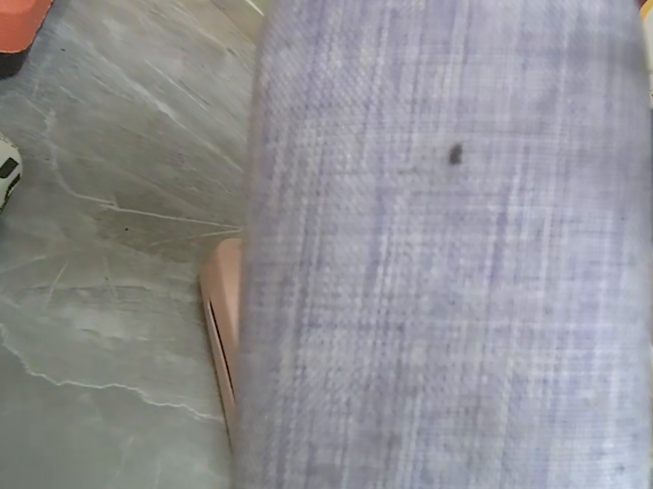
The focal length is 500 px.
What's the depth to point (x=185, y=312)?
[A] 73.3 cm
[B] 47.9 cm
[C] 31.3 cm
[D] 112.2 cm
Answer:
C
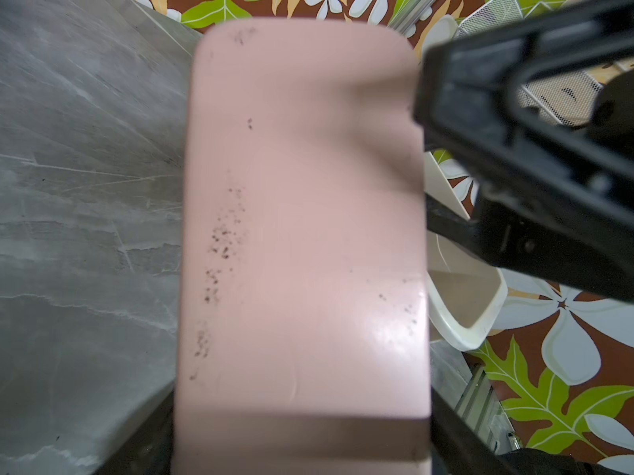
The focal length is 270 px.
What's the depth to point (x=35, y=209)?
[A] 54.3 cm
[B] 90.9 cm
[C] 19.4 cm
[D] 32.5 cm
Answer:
C
